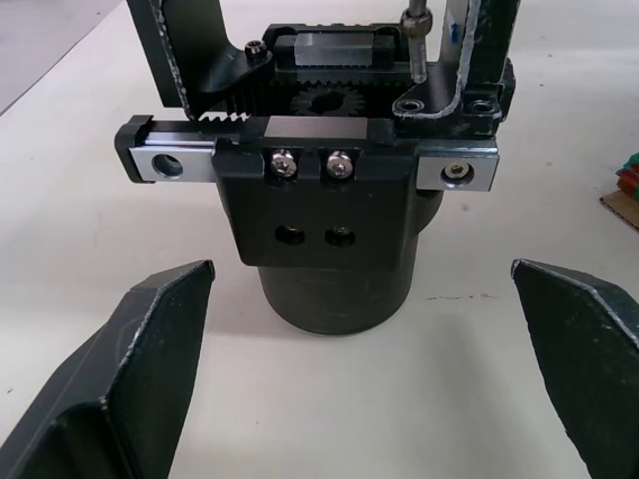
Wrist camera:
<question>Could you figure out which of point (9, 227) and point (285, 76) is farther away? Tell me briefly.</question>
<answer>From the camera's viewpoint, the farther of point (9, 227) and point (285, 76) is point (9, 227).</answer>
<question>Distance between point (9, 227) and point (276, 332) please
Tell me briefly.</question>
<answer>The distance from point (9, 227) to point (276, 332) is 11.8 centimeters.</answer>
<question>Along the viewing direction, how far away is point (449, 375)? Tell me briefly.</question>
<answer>Point (449, 375) is at a depth of 11.6 centimeters.</answer>
